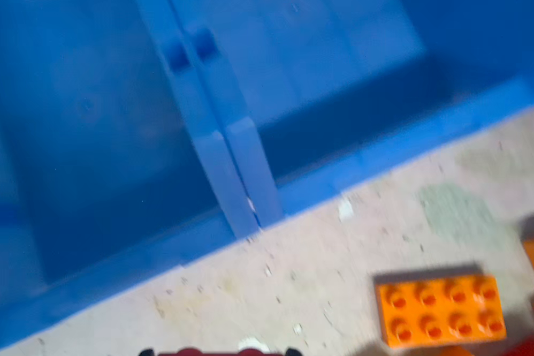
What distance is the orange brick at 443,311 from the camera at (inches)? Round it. About 8 inches
